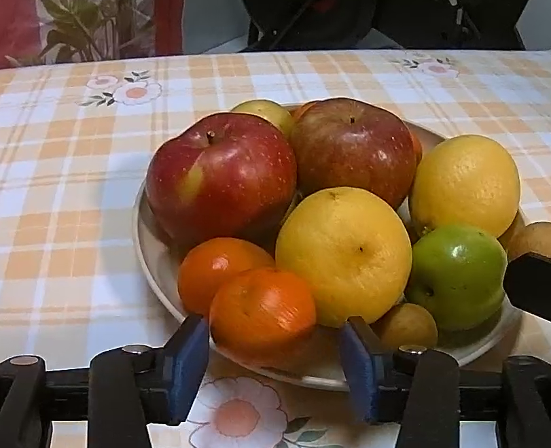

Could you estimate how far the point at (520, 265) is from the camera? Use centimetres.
15.3 cm

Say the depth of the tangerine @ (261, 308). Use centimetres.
15.6 cm

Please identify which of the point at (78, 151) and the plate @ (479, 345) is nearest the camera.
the plate @ (479, 345)

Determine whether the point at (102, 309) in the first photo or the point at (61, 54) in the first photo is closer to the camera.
the point at (102, 309) in the first photo

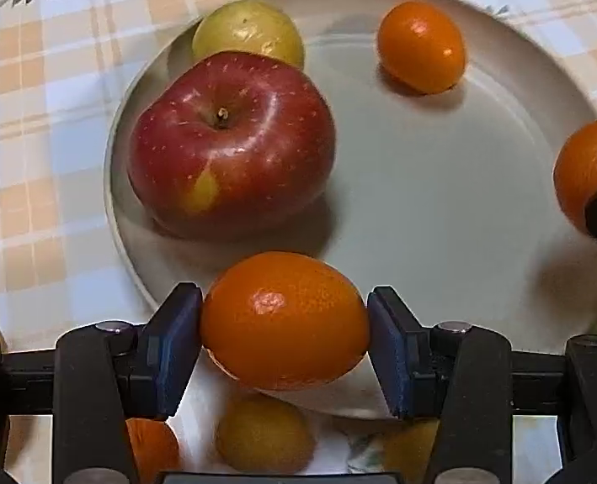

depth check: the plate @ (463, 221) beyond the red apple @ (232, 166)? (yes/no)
yes

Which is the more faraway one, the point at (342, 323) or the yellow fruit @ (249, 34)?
the yellow fruit @ (249, 34)

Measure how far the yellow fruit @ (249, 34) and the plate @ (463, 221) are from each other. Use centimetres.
11.0 cm

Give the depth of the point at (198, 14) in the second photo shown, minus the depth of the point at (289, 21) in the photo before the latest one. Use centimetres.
-107.9 cm

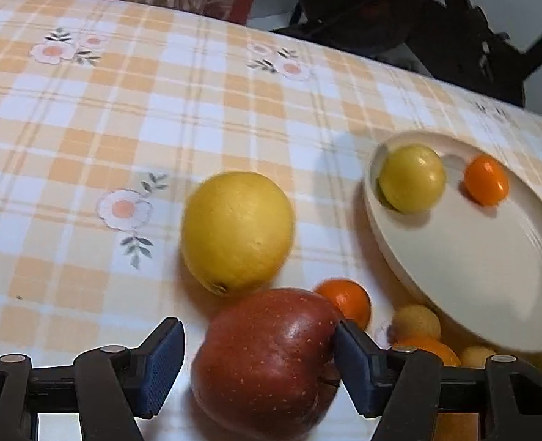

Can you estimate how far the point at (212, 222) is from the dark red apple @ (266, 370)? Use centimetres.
8.1 cm

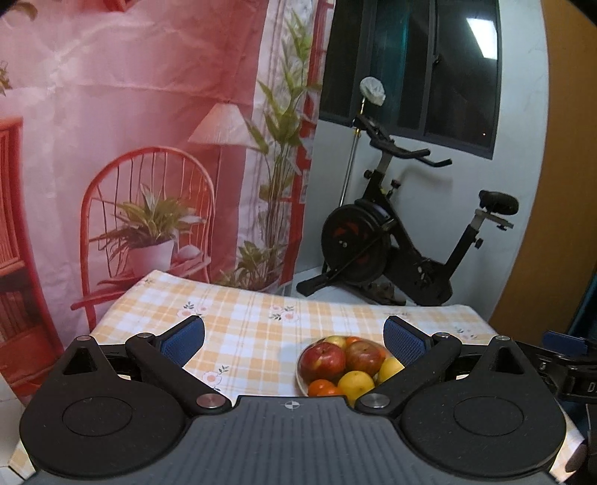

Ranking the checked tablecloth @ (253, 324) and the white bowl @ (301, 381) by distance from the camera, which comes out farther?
the checked tablecloth

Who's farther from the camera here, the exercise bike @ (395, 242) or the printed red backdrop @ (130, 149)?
the exercise bike

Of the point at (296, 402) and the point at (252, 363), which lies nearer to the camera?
the point at (296, 402)

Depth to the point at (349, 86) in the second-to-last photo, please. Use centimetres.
42.0 cm

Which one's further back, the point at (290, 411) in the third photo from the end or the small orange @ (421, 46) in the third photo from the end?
the small orange @ (421, 46) in the third photo from the end

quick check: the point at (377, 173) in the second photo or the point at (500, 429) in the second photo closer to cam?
the point at (500, 429) in the second photo

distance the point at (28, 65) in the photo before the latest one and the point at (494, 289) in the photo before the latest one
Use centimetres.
38.6 cm

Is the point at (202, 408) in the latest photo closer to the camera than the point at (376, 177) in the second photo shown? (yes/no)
yes

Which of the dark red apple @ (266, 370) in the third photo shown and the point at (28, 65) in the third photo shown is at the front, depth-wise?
the dark red apple @ (266, 370) in the third photo shown

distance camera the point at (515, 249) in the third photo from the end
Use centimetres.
23.4 cm

